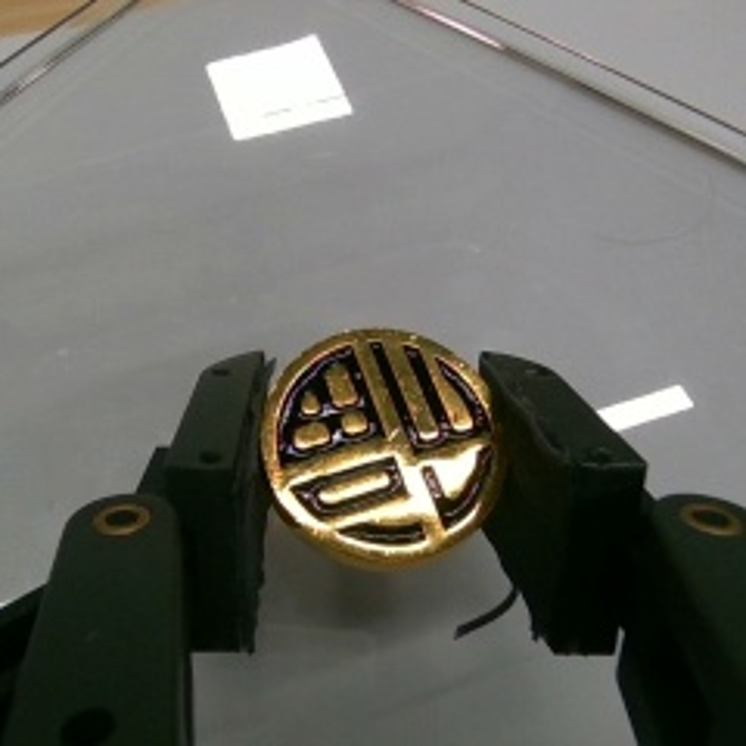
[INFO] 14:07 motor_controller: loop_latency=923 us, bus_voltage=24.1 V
What width must the gripper clear to close on the round gold knob at (380, 446)?
It measures about 31 mm.
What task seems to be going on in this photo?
The gripper is grasping or holding a round, gold-coloured object.
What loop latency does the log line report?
923 us
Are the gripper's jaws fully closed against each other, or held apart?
Held apart, partly open
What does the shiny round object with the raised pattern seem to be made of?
Gold-coloured metal
